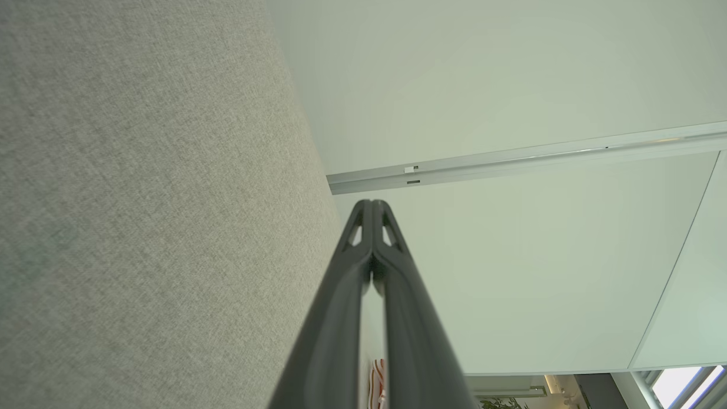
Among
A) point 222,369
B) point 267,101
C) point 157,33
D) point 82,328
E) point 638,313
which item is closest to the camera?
point 82,328

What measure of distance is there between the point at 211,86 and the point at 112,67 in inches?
2.88

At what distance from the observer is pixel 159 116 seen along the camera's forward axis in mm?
160

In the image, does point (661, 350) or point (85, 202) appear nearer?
point (85, 202)

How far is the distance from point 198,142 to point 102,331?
0.12 m

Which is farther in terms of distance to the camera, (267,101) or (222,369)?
(267,101)

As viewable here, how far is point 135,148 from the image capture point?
5.71 inches

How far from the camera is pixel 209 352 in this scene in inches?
7.17

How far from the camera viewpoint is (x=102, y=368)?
12.4 centimetres

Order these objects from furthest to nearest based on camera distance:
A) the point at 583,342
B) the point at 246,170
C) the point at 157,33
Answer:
1. the point at 583,342
2. the point at 246,170
3. the point at 157,33

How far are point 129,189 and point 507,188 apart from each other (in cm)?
78.8

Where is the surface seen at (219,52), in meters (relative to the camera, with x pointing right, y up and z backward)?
(-0.113, 0.120, -0.217)

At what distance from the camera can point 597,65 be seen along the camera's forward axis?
57.5 centimetres

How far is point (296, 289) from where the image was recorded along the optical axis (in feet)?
0.98

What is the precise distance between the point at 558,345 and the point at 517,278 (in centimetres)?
39.5

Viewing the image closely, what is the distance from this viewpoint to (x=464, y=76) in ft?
2.02

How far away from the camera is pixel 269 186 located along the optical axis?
26.6cm

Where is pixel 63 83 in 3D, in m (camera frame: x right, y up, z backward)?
(-0.131, 0.053, -0.114)

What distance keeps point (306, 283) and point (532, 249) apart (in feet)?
2.52

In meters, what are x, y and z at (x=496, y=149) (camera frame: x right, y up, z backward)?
(0.325, 0.135, -0.696)

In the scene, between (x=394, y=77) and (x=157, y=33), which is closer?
(x=157, y=33)

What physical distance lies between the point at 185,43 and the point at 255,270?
0.17 m

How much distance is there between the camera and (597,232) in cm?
78.9
